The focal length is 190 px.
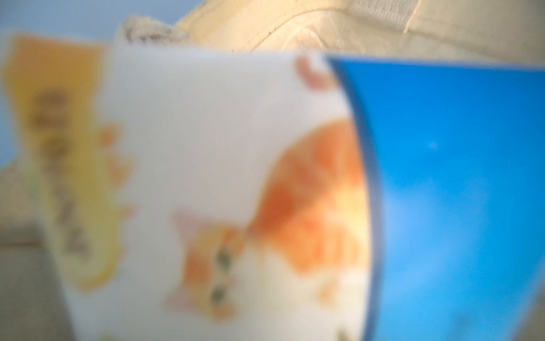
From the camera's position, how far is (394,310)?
0.244ft

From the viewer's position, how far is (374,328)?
0.074m

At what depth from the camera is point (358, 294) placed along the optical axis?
0.076 m

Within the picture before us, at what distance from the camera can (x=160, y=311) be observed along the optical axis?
0.222ft

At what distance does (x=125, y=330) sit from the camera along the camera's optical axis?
2.66 inches

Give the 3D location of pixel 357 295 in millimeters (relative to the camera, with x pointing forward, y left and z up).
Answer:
(76, -35, -43)

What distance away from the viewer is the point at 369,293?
77 mm

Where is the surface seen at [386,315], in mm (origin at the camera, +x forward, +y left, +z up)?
(74, -45, -49)

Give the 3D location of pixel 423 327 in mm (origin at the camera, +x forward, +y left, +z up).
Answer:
(71, -58, -52)

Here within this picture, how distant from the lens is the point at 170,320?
67mm

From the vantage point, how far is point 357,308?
75mm

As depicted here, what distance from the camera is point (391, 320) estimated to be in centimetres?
7.3
